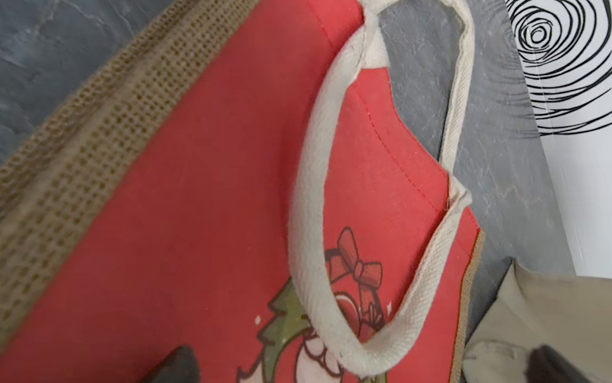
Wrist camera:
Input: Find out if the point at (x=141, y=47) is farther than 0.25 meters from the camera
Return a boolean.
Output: false
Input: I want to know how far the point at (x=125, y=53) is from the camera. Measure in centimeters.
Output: 13.4 centimeters.
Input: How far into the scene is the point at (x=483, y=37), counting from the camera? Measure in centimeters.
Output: 34.0 centimeters or so.
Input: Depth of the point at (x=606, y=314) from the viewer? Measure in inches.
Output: That's 11.3 inches.
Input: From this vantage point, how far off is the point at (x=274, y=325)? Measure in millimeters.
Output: It's 166 millimeters away.
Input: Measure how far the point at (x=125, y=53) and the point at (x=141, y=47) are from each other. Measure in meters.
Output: approx 0.006 meters
